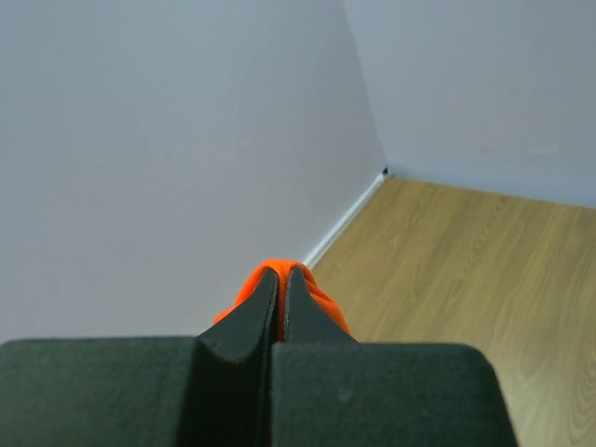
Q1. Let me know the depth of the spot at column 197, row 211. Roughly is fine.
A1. 25 inches

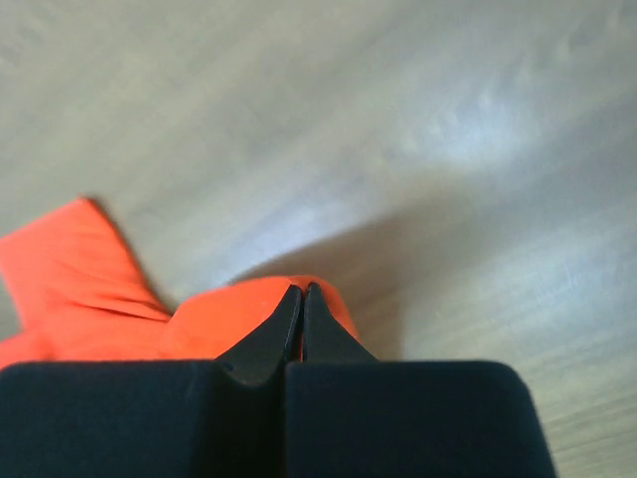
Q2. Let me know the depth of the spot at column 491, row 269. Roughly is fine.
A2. 10 inches

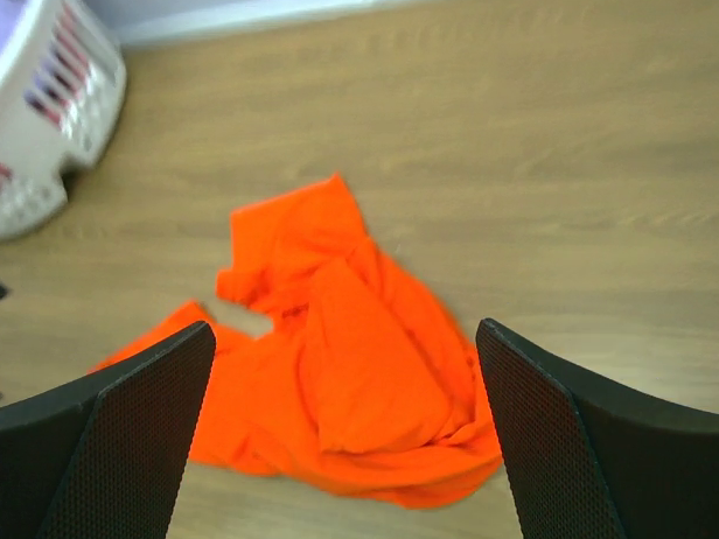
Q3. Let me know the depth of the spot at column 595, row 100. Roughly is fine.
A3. 17 inches

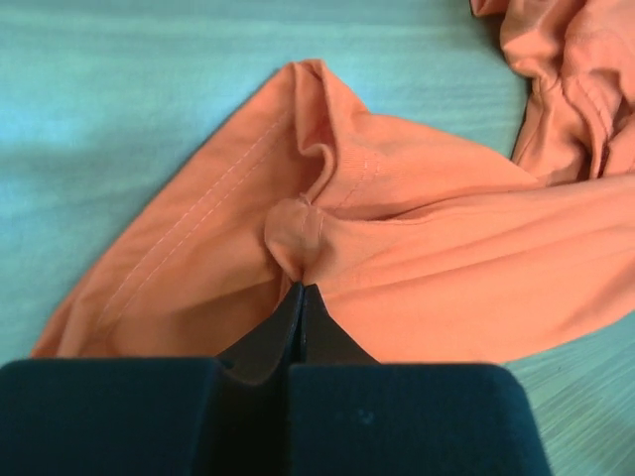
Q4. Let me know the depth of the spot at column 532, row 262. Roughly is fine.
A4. 9 inches

